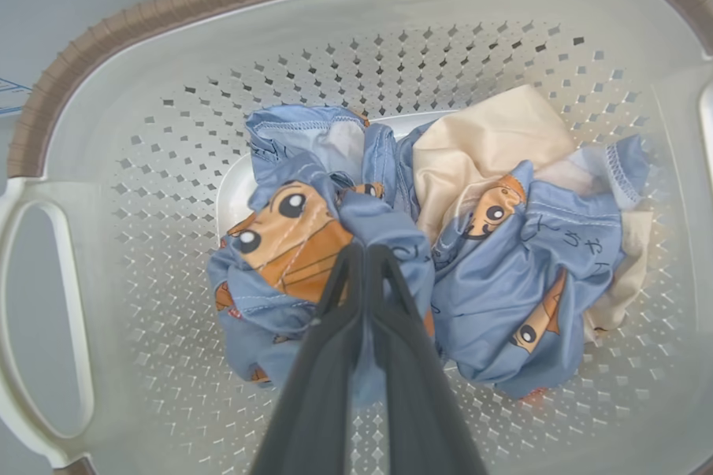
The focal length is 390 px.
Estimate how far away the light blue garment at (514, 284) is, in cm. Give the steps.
True span: about 10.0 cm
Edge pixels: (476, 380), (554, 186)
Apparent span = sqrt((554 - 476)^2 + (380 - 186)^2) = 209 px
Distance = focal length * true span / apparent span = 390 * 10.0 / 209 = 18.7 cm
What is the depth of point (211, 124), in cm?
20.7
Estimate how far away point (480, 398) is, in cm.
21.3
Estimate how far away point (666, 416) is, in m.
0.15
